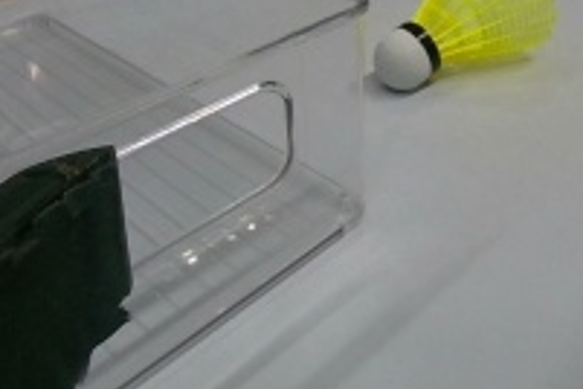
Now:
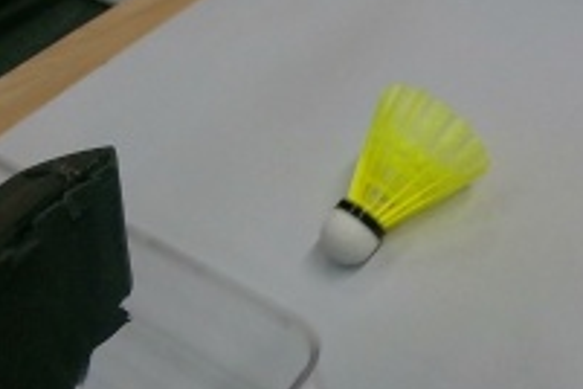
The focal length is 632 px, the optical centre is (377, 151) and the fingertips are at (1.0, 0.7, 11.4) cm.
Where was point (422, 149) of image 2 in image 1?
out of view
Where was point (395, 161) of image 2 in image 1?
out of view
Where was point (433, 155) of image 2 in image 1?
out of view
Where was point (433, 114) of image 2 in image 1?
out of view
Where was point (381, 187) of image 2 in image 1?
[444, 14]
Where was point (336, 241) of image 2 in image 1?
[390, 58]
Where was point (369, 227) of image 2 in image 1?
[427, 52]
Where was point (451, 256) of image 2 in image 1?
[502, 101]
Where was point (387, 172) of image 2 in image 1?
[451, 1]
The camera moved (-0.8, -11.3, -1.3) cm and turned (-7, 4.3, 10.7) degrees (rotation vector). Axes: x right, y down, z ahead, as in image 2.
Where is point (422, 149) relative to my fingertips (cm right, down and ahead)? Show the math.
Same point in image 1: out of view, so can't triangulate
Depth ≈ 28.4 cm
Right of the camera = (x - centre x) * depth / focal length = (422 - 377) * 28.4 / 632 = 2.0 cm
Down from the camera = (y - centre y) * depth / focal length = (149 - 151) * 28.4 / 632 = -0.1 cm
Offset = (right, down, depth) - fingertips = (2.0, -0.1, 28.4) - (1.0, 0.7, 11.4) = (1.0, -0.8, 17.0) cm
If I closed now, would that point be between the fingertips? no
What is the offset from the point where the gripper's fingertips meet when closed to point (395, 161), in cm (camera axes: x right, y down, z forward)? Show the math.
Same point in image 1: out of view, so can't triangulate
Depth ≈ 28.5 cm
Right of the camera = (x - centre x) * depth / focal length = (395 - 377) * 28.5 / 632 = 0.8 cm
Down from the camera = (y - centre y) * depth / focal length = (161 - 151) * 28.5 / 632 = 0.5 cm
Offset = (right, down, depth) - fingertips = (0.8, 0.5, 28.5) - (1.0, 0.7, 11.4) = (-0.2, -0.2, 17.1) cm
If I closed now, would that point be between the fingertips? no
